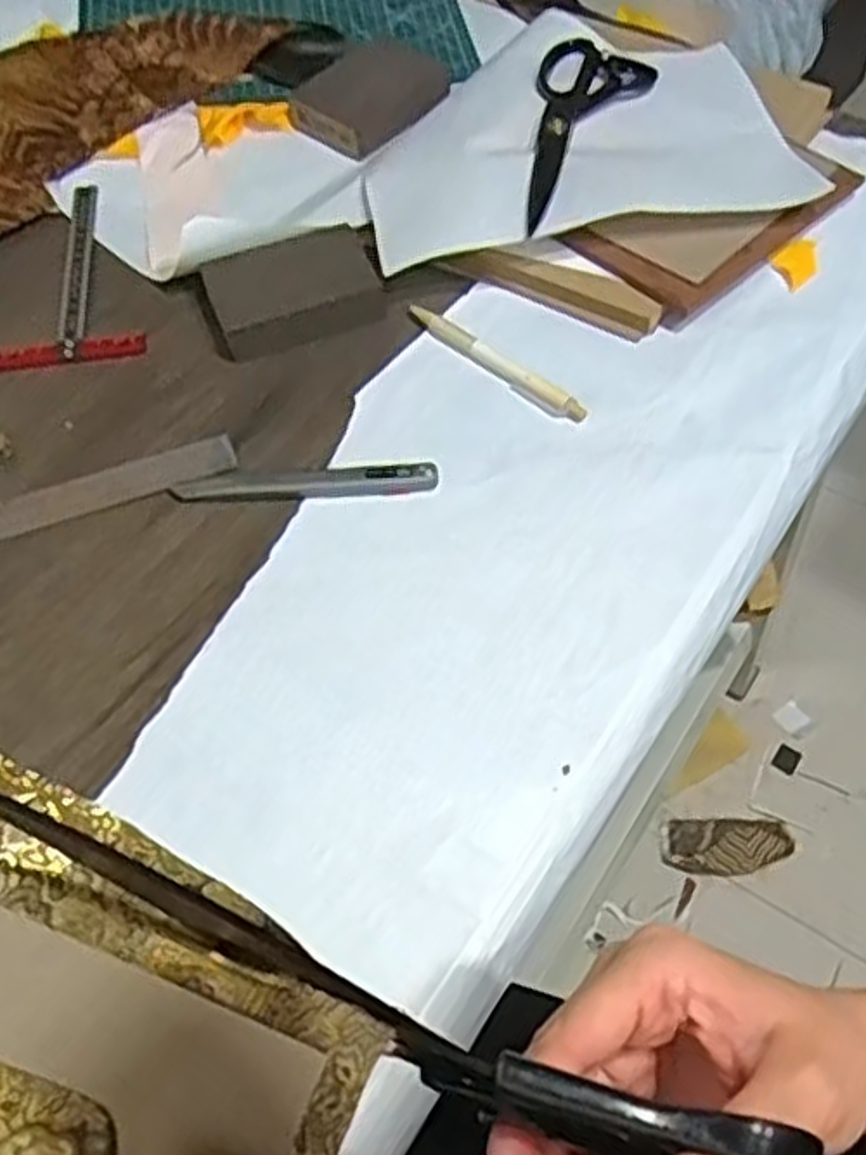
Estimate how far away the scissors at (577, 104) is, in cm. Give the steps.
Edge pixels: (658, 73), (526, 237)
Real span across the line of sight: about 14.2 cm
Apparent span = sqrt((658 - 526)^2 + (237 - 73)^2) = 211 px
Focal length: about 1040 px
Distance from the camera = focal length * real span / apparent span = 1040 * 14.2 / 211 = 70.0 cm
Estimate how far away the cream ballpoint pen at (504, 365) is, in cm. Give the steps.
Edge pixels: (410, 306), (584, 420)
Real span across the line of sight: about 12.4 cm
Apparent span = sqrt((584 - 410)^2 + (420 - 306)^2) = 208 px
Distance from the camera = focal length * real span / apparent span = 1040 * 12.4 / 208 = 62.0 cm
